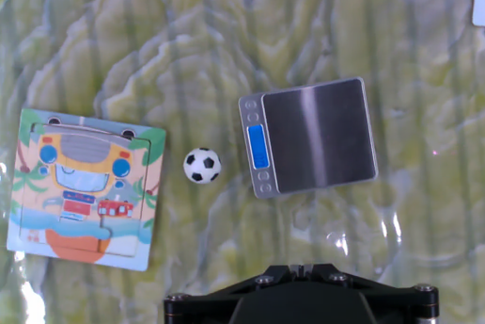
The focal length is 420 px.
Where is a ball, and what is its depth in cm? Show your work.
Pixel: (201, 162)
Edges: (183, 165), (221, 165)
Size in the image = 221 - 183 = 38 px
Real size ≈ 3.5 cm
Depth = focal length * real size / size in the image = 420 * 3.5 / 38 = 38.7 cm
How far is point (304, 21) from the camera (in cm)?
42.4
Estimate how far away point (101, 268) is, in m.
0.444
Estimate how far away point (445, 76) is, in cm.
42.8
